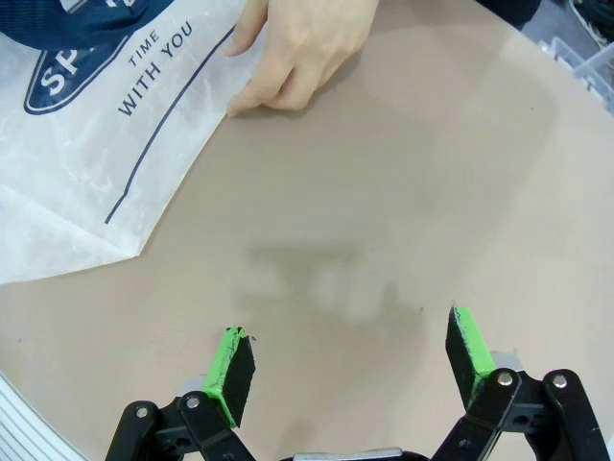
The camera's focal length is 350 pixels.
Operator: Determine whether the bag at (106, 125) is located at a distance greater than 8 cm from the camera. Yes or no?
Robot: yes
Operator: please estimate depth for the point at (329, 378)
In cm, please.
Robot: 23.8
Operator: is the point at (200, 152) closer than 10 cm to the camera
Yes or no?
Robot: no
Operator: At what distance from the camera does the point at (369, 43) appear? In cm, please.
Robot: 27.2
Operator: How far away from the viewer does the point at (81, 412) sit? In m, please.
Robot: 0.223
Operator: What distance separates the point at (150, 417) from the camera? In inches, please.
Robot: 3.2
